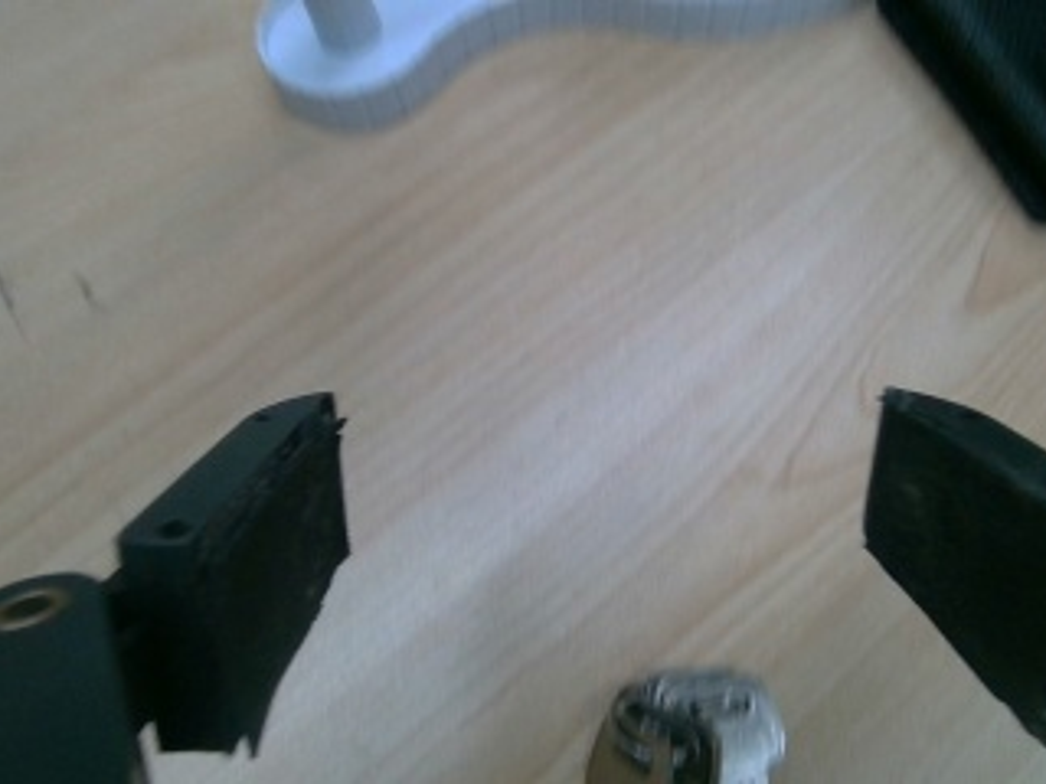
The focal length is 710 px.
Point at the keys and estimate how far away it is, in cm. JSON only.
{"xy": [691, 736], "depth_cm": 14.4}
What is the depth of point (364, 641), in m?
0.167
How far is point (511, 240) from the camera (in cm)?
20.4
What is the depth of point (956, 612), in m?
0.083
